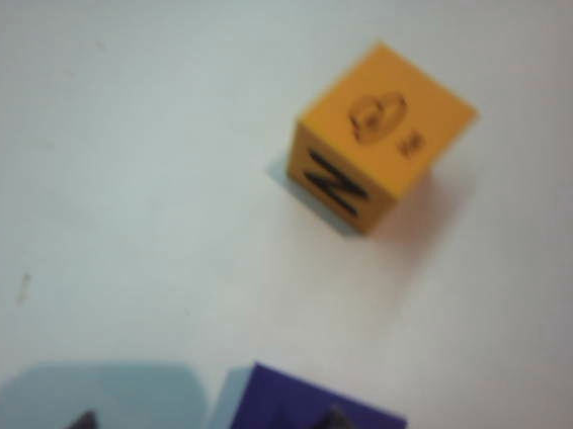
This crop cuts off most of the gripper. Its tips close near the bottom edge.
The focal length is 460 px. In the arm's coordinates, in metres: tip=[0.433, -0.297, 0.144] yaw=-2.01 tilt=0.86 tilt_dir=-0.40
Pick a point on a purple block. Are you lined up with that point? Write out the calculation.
Purple block: pixel (281, 405)
Going straight down, the gripper lands at: (232, 423)
Gap right in the picture ~ 0.015 m
Gap up in the picture ~ 0.006 m
Picture right, in the arm's axes = (cos(yaw), sin(yaw)) = (cos(-2.01), sin(-2.01)) = (-0.425, -0.905)
Picture up, in the arm's axes = (-sin(yaw), cos(yaw)) = (0.905, -0.425)
Move = gap right * picture right + gap up * picture up = 0.015 * (-0.425, -0.905) + 0.006 * (0.905, -0.425) = (-0.001, -0.016) m
New position = tip + move = (0.433, -0.297) + (-0.001, -0.016) = (0.432, -0.313) m
Distance to move = sqrt((-0.001)**2 + (-0.016)**2) = 0.016 m
Lined up (within 0.02 m)? 0.016 < 0.02, so yes
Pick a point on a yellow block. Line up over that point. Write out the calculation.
Yellow block: pixel (374, 134)
Going straight down, the gripper lands at: (232, 423)
Gap right in the picture ~ 0.048 m
Gap up in the picture ~ 0.102 m
Picture right, in the arm's axes = (cos(yaw), sin(yaw)) = (cos(-2.01), sin(-2.01)) = (-0.425, -0.905)
Picture up, in the arm's axes = (-sin(yaw), cos(yaw)) = (0.905, -0.425)
Move = gap right * picture right + gap up * picture up = 0.048 * (-0.425, -0.905) + 0.102 * (0.905, -0.425) = (0.072, -0.087) m
New position = tip + move = (0.433, -0.297) + (0.072, -0.087) = (0.505, -0.384) m
Distance to move = sqrt(0.072**2 + (-0.087)**2) = 0.113 m
Already lined up (within 0.02 m)? 0.113 >= 0.02, so no
